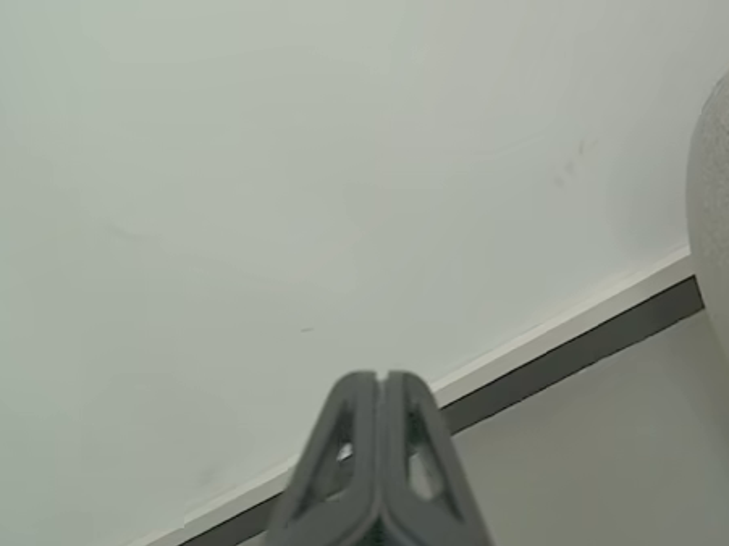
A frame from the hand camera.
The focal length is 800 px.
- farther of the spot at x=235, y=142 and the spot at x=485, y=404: the spot at x=485, y=404
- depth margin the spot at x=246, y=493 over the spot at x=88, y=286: 12.7 centimeters
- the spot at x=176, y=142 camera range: 66.3 centimeters
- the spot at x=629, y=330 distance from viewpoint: 76.1 centimeters
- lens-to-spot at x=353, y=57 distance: 63.0 centimeters
